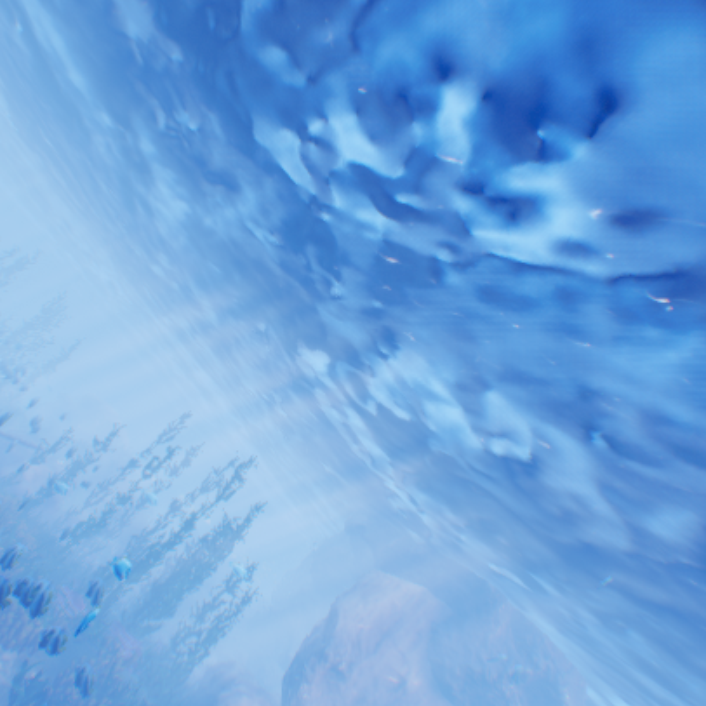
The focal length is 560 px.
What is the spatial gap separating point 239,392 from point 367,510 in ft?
38.8

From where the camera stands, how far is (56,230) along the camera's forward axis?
5127cm

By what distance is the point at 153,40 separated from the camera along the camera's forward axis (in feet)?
42.6

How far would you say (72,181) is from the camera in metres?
30.9

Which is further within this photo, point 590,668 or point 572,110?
point 590,668

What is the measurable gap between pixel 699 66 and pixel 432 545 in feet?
81.9

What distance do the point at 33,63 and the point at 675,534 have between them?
2626 cm

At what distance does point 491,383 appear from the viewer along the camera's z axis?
13.2 m

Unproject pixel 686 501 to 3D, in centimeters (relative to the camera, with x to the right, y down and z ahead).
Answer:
(606, 272, 1126)

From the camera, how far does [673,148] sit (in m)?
6.72

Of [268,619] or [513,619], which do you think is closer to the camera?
[513,619]

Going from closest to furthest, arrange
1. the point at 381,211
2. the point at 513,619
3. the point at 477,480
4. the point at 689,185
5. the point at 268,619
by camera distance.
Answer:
the point at 689,185 → the point at 381,211 → the point at 477,480 → the point at 513,619 → the point at 268,619

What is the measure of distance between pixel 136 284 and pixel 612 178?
36.7 metres

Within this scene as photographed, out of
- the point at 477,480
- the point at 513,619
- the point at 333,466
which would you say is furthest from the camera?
the point at 333,466

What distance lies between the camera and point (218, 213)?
1784cm

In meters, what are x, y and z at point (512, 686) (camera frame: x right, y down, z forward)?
(5.86, 12.62, 22.55)

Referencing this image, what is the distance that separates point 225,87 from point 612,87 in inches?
341

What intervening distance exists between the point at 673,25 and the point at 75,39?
17.1 meters

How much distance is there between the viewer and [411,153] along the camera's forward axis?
9652mm

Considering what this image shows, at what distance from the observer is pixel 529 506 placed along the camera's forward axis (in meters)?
16.5

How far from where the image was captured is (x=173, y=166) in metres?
17.8

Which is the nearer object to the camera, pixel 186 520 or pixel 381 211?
pixel 381 211

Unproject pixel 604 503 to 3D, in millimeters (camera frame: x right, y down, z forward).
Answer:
(5523, 3344, 13423)
